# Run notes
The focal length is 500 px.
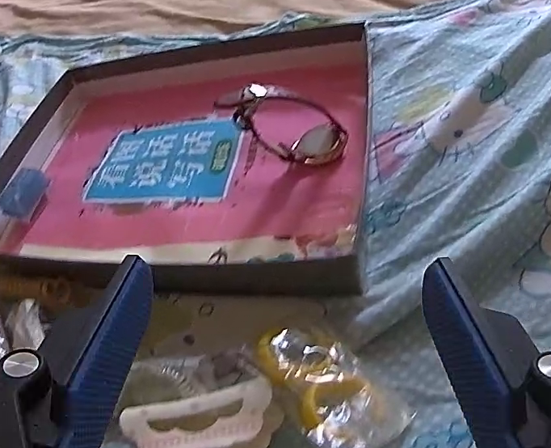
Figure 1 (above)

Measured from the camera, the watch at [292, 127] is 36.1 cm away.
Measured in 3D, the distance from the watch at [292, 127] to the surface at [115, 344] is 28.1 cm.
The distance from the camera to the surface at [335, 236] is 29.0 cm.
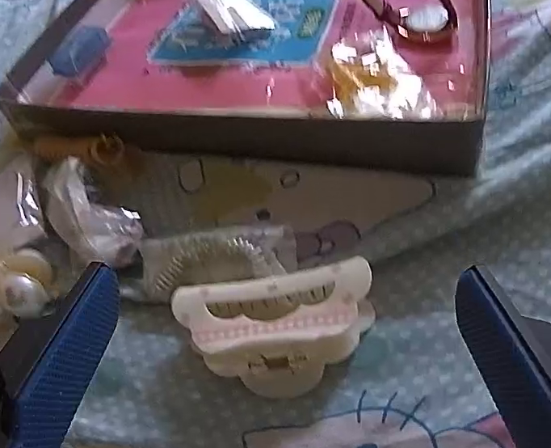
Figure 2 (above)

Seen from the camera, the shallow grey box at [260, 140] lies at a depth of 22.8 cm.
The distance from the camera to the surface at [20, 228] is 25.2 cm.
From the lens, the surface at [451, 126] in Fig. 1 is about 30.8 cm away.
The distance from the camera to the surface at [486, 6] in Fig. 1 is 38.5 cm.
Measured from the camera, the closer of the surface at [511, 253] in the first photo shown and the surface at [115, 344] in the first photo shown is the surface at [115, 344] in the first photo shown.
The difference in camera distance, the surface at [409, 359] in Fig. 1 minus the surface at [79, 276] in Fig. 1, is -6.2 cm.
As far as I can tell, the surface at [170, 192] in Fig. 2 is 25.4 cm from the camera.
